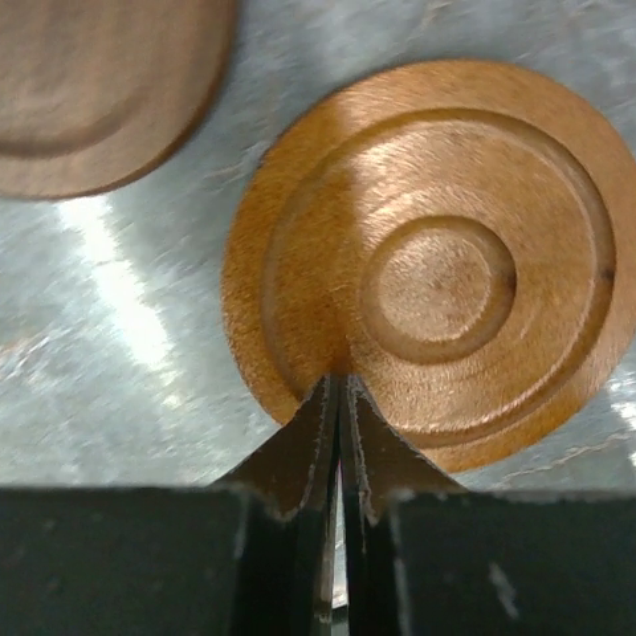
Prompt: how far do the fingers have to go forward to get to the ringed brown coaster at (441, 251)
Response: 2.3 cm.

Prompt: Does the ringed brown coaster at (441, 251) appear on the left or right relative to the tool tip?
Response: Right.

